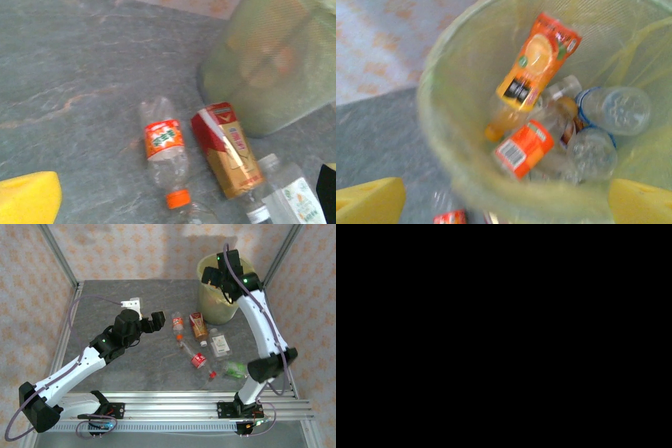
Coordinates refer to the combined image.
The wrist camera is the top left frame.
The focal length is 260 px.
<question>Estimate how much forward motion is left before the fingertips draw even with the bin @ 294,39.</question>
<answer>257 millimeters</answer>
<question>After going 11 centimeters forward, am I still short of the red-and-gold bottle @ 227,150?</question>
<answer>yes</answer>
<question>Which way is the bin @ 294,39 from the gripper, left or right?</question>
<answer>right</answer>
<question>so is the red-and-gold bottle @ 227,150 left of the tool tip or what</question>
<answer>no</answer>
